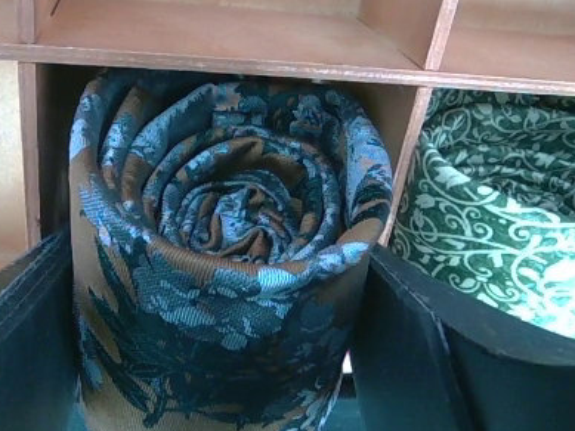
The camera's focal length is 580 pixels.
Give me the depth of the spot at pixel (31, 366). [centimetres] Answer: approx. 9.9 cm
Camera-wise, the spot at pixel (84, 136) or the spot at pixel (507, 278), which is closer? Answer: the spot at pixel (84, 136)
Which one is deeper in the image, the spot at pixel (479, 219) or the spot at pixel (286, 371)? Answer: the spot at pixel (479, 219)
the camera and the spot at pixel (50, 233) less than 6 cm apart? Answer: no
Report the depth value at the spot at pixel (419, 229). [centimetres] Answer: approx. 14.0 cm
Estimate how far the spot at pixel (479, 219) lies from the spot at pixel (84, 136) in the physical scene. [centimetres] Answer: approx. 8.3 cm
